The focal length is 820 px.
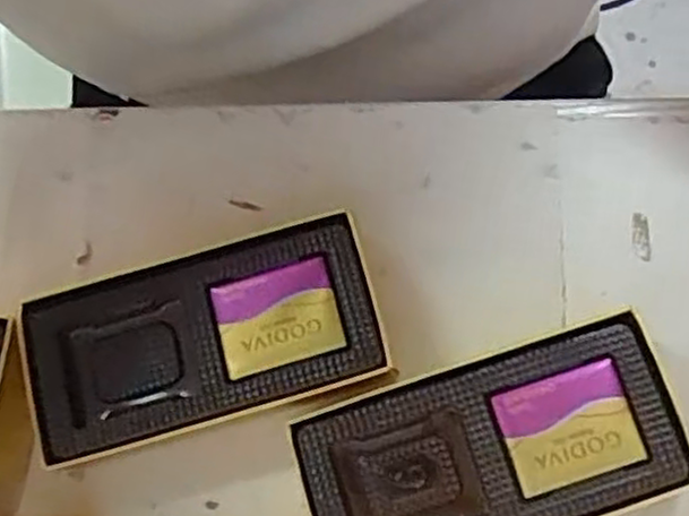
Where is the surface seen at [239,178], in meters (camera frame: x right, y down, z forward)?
(-0.040, -0.030, 0.311)

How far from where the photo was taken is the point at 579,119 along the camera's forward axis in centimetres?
29.9

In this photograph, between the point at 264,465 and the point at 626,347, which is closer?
the point at 626,347

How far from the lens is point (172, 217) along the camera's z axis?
31.0 centimetres

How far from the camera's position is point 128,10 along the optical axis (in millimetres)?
294

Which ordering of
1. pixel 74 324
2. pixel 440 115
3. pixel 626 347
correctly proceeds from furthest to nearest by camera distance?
1. pixel 440 115
2. pixel 74 324
3. pixel 626 347

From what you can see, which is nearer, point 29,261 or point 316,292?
point 316,292

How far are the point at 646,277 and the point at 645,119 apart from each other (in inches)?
2.37

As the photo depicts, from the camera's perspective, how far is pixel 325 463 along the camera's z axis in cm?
25.4

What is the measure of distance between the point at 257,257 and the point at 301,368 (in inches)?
1.55

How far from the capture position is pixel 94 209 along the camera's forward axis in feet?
1.039

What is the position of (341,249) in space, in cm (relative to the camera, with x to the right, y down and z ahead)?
(-0.1, -0.3, 26.8)

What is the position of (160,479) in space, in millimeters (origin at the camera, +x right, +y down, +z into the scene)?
(-63, 76, 288)

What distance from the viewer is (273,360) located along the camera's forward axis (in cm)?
26.4

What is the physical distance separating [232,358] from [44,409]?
0.062m

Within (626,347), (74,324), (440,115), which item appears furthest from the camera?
(440,115)

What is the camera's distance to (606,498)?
241mm

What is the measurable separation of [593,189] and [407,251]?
71mm

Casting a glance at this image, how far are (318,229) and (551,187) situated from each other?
0.089m

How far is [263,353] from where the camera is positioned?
26.5 centimetres

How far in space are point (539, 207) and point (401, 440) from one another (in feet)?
0.322

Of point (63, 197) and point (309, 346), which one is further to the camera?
point (63, 197)

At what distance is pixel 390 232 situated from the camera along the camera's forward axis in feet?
0.976
